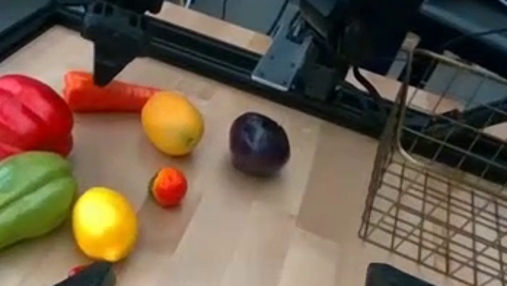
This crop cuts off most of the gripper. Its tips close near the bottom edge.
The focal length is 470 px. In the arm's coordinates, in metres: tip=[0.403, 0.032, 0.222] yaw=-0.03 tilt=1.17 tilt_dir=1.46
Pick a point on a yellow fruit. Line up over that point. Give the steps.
Yellow fruit: pixel (172, 118)
Where the gripper would land: below the picture
Gap right in the picture ≈ -0.005 m
Gap up in the picture ≈ 0.333 m
Picture right, in the arm's axes = (cos(yaw), sin(yaw)) = (cos(-0.03), sin(-0.03)) = (1.000, -0.030)
Picture up, in the arm's axes = (-sin(yaw), cos(yaw)) = (0.030, 1.000)
Move = gap right · picture right + gap up · picture up = -0.005 · (1.000, -0.030) + 0.333 · (0.030, 1.000) = (0.005, 0.333) m
Goal = tip + move = (0.403, 0.032) + (0.005, 0.333) = (0.408, 0.365) m
Distance to move = √(0.005² + 0.333²) = 0.333 m
Already lined up (within 0.02 m)? 0.333 ≥ 0.02, so no
